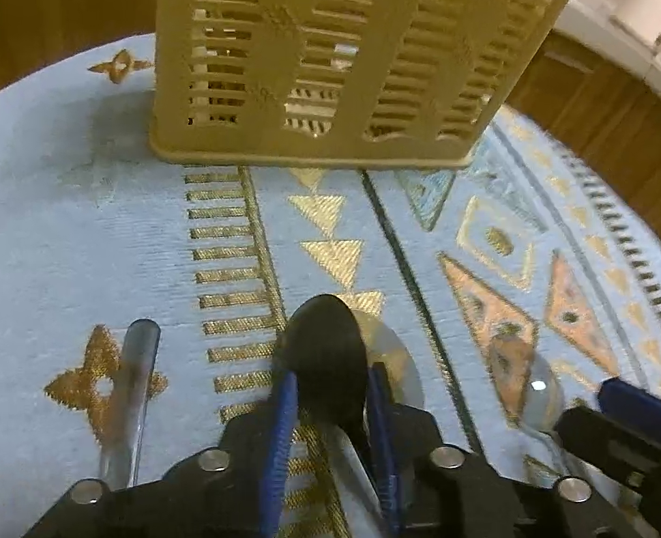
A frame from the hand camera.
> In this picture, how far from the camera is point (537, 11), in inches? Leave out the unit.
5.9
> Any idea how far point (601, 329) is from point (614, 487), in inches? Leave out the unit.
3.5
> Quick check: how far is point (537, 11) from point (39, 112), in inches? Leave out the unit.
10.2
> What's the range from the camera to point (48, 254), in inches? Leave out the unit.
5.5
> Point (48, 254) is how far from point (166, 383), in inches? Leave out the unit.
2.9
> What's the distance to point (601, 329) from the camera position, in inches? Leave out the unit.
7.8
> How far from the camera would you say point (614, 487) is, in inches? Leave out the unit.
5.7
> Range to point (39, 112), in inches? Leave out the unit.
7.1
